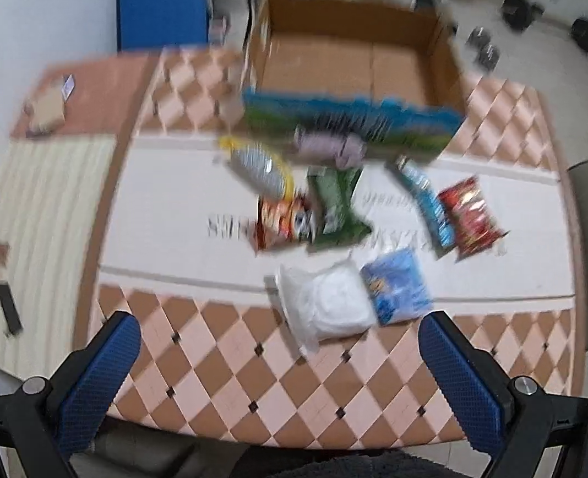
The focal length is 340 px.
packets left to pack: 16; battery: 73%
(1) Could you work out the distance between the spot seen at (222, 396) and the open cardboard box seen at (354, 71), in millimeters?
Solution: approx 593 millimeters
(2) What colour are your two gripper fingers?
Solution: Dark blue
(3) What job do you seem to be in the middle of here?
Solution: Sorting or packing small packets
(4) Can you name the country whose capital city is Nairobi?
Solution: Kenya
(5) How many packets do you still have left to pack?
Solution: 16 packets
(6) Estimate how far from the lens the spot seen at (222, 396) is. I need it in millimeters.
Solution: Roughly 435 millimeters.
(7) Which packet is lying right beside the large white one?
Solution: The blue packet
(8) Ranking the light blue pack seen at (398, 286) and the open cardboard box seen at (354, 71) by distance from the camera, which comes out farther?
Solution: I think the open cardboard box.
